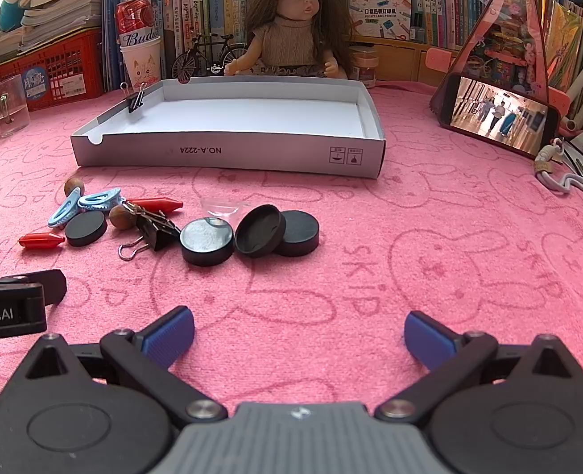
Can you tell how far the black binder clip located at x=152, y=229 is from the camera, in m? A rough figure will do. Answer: 0.20 meters
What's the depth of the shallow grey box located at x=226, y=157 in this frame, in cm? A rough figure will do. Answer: 27 centimeters
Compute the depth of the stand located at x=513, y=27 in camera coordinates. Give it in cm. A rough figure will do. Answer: 30 centimeters
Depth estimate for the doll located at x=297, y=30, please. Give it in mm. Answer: 456 millimeters
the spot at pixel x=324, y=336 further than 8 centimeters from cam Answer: yes
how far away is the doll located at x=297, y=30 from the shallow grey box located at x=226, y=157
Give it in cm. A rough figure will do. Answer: 32 centimeters
